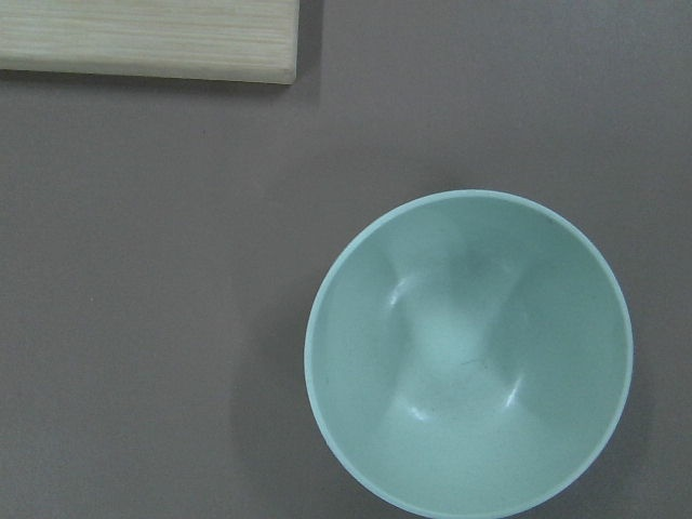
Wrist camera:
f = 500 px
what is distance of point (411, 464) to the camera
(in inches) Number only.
9.1
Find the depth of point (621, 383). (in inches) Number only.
8.1
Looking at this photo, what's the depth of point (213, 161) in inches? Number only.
9.9
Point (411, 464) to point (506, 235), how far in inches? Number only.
4.4
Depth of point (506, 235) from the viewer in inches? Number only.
8.9
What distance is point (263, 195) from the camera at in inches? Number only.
9.9
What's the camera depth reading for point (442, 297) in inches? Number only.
10.1
